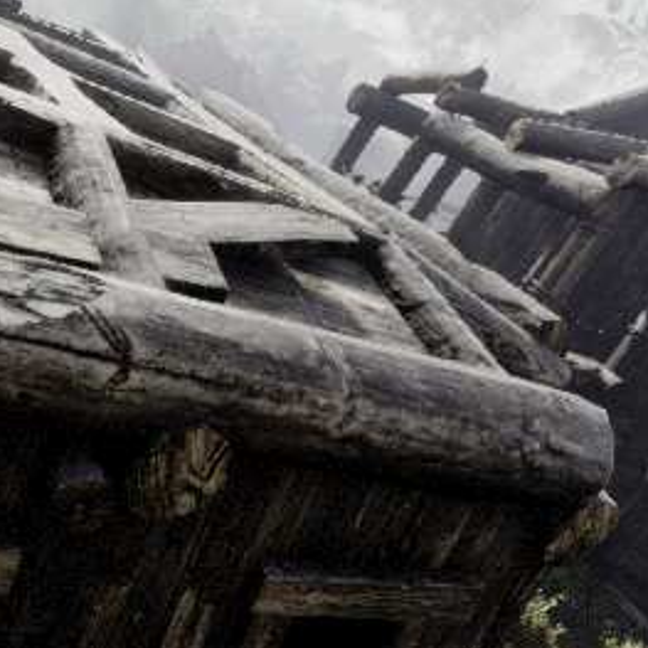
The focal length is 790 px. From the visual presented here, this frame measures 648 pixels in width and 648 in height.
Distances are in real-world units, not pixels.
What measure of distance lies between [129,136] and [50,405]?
8.38 feet

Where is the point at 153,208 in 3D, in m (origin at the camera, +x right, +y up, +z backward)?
(-0.91, 0.59, -4.22)

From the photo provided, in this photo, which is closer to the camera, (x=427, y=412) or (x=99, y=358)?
(x=99, y=358)

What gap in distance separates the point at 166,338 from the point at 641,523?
10850 mm

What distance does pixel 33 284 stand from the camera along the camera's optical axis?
249 cm

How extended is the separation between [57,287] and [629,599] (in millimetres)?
11619

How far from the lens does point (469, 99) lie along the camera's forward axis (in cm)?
1493

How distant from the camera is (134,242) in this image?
3.49 m

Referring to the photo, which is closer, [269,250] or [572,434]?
[572,434]

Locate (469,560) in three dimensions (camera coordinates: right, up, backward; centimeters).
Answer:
(70, -118, -393)

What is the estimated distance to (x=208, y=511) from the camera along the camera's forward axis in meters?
2.99

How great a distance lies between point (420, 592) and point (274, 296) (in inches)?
67.6

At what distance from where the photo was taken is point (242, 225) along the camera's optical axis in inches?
175

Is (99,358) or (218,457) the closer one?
(99,358)

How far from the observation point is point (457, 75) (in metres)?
15.2

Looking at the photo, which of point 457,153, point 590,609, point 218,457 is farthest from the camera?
point 457,153

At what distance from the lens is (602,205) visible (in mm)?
11427

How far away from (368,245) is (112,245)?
2.39m

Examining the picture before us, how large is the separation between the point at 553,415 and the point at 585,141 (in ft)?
34.7

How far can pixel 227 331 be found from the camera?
9.14 feet

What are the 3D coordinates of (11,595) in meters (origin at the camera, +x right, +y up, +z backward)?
(-1.18, -1.02, -2.71)

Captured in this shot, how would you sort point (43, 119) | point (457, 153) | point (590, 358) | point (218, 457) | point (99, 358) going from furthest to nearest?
point (457, 153), point (590, 358), point (43, 119), point (218, 457), point (99, 358)

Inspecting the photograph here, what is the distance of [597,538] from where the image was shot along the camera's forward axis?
4.17 meters
